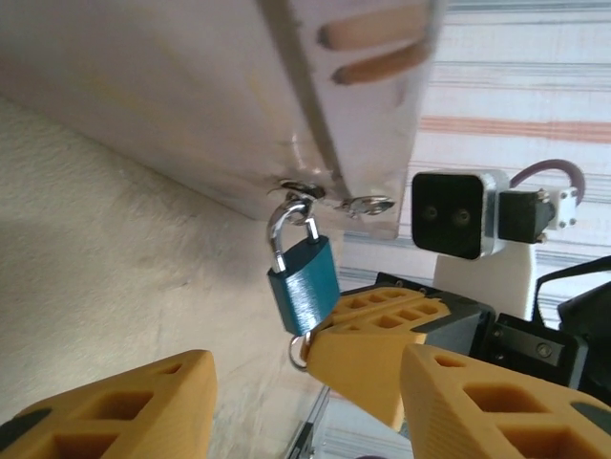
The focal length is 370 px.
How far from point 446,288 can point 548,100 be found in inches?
24.97

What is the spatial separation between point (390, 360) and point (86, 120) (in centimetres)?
11.4

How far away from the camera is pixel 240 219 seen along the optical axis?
8.20 inches

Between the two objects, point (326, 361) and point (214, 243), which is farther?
point (214, 243)

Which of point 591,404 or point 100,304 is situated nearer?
point 591,404

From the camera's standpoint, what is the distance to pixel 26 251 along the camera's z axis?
8.8cm

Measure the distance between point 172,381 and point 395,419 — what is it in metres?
0.08

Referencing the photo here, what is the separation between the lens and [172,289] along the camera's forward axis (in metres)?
0.15

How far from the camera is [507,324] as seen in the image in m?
0.17

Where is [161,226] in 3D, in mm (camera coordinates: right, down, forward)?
(-52, 0, 138)

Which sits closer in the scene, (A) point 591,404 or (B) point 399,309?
(A) point 591,404

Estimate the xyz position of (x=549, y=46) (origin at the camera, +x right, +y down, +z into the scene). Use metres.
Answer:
(0.444, -0.323, 0.659)

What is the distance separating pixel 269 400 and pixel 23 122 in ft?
0.93

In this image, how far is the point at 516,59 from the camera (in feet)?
2.20

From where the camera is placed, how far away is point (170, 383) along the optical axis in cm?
7.3

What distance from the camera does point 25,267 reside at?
0.09m

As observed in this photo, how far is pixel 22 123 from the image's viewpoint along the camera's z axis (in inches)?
3.27

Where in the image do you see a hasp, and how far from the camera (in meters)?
(298, 189), 0.118 meters
